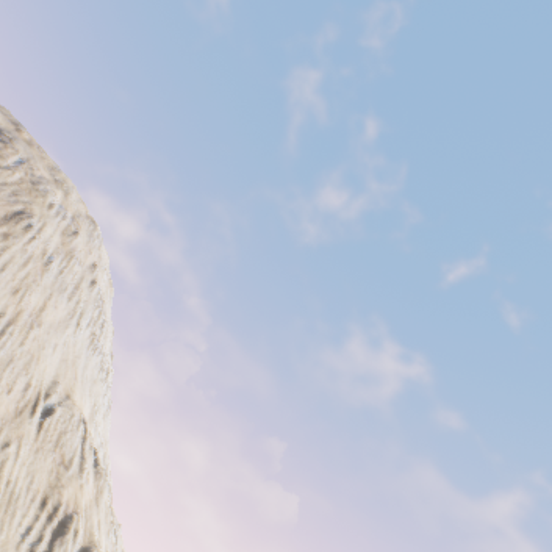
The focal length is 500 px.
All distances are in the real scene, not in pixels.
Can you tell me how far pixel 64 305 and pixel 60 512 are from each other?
1098 inches

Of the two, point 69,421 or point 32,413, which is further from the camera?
point 69,421

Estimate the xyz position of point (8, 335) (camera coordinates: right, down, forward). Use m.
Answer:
(-24.14, 6.05, 50.20)

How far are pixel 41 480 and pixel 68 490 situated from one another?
362 centimetres

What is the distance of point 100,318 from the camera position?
257 feet

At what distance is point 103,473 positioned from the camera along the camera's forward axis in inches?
2286

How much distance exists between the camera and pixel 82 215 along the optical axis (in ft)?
272

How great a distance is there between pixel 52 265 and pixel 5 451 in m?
26.7

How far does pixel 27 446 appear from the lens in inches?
1808

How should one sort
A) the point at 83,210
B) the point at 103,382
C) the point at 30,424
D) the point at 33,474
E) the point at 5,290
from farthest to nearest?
the point at 83,210, the point at 103,382, the point at 5,290, the point at 30,424, the point at 33,474

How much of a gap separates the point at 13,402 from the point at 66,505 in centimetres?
1026

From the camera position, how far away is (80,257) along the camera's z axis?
75.0m

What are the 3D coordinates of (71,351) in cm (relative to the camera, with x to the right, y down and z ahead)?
(-2463, 990, 6546)

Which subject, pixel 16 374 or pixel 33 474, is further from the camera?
pixel 16 374

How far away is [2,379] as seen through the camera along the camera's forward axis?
4707cm

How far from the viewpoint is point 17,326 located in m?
52.5

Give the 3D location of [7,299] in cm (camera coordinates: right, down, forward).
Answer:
(-2516, 287, 5248)

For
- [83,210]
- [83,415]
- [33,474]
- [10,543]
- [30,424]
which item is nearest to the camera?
[10,543]

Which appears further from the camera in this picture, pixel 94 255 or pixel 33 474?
pixel 94 255

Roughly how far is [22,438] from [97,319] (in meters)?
32.2

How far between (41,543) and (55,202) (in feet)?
146

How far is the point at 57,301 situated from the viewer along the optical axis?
64118 millimetres

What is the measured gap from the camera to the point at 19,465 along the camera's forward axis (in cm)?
4358
